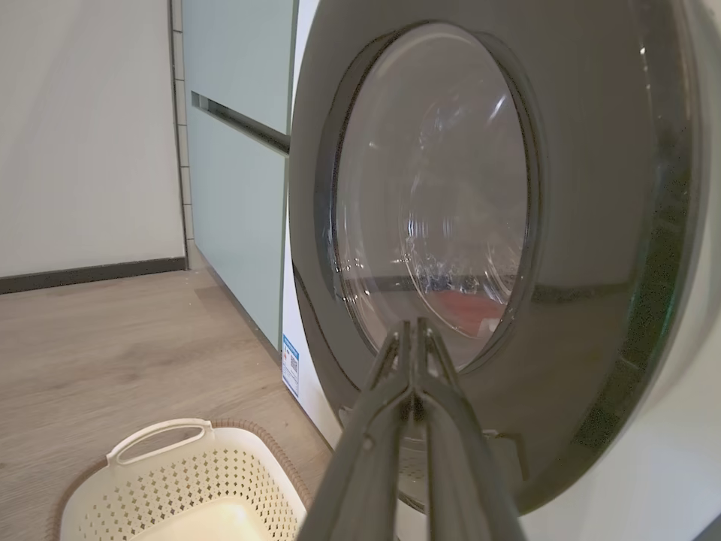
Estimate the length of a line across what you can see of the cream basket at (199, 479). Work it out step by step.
Actual size ≈ 24.3 cm
Edges: (78, 479), (300, 479)
Size in pixels = 300 - 78 = 222 px
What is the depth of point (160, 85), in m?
0.88
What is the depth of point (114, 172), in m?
0.92
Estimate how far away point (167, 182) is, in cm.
99.5
